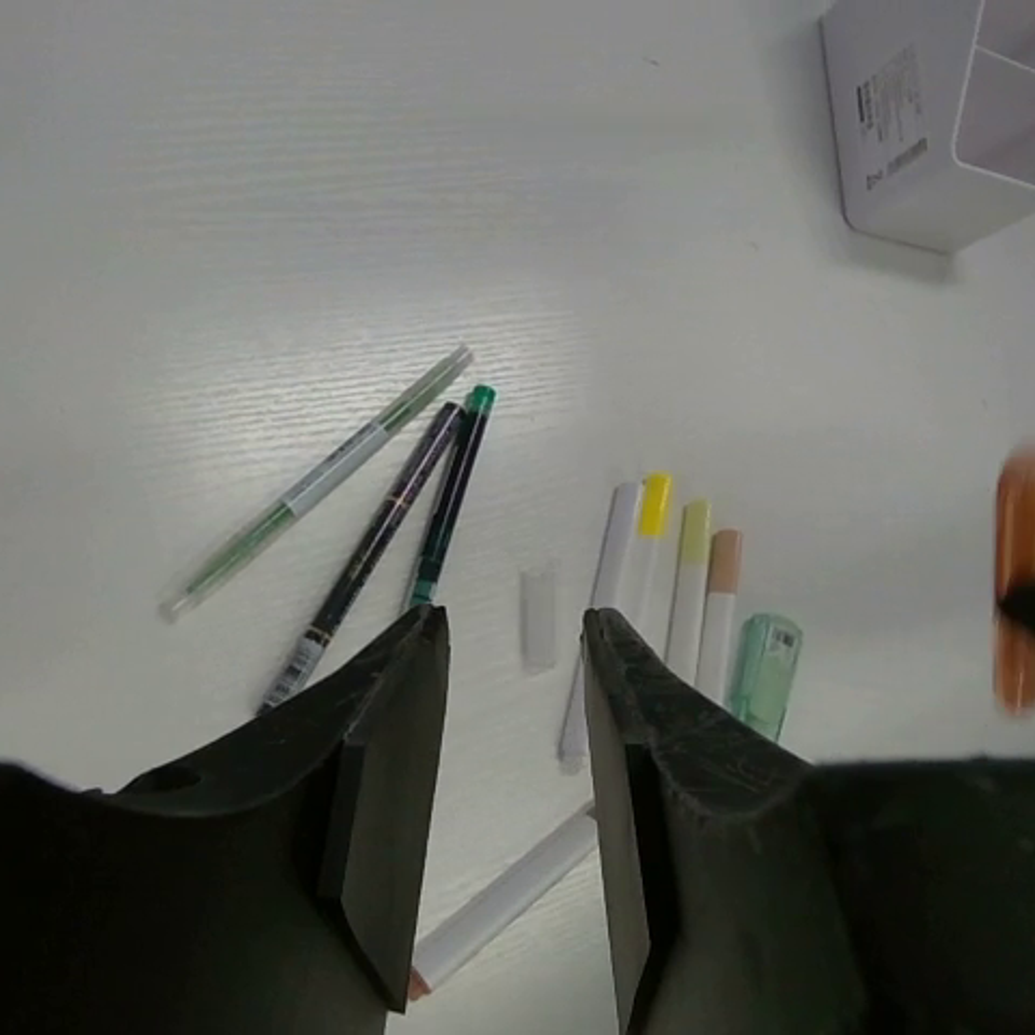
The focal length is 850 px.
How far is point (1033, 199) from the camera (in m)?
0.439
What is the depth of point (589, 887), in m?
0.332
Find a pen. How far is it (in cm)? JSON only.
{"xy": [330, 473], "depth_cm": 31.3}
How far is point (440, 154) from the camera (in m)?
0.364
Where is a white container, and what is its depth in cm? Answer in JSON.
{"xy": [962, 98], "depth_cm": 40.1}
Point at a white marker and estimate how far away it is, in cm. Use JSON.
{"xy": [723, 581], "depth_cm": 38.2}
